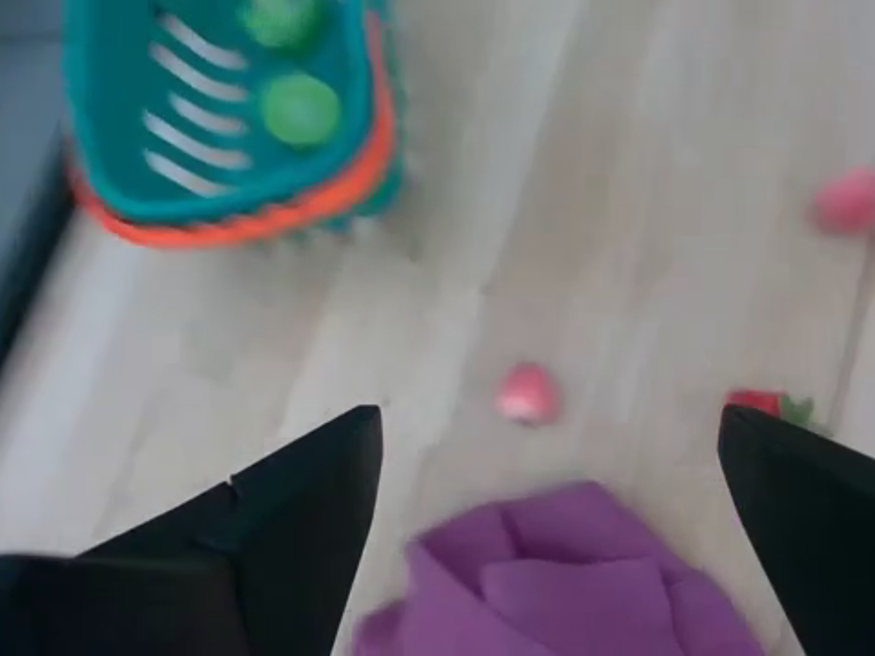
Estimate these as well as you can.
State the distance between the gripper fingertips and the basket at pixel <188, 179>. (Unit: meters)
0.337m
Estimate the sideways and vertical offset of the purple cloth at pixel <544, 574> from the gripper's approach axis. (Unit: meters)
right 0.007m, down 0.127m
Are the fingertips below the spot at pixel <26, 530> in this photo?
no
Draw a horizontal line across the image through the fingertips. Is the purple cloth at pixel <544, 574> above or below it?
below
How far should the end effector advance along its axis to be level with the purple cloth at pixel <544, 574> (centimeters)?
10.4cm
